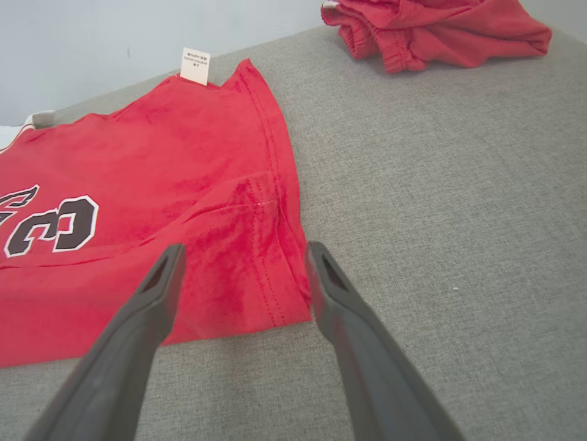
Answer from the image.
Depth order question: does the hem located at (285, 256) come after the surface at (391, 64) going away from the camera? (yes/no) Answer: no
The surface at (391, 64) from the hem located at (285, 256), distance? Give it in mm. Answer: Around 188mm.
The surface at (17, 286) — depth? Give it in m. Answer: 0.159m or so.
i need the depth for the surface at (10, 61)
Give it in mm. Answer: The depth is 443mm.
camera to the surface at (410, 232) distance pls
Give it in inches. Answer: 7.0in or so.
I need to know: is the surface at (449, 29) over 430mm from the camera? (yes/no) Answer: no
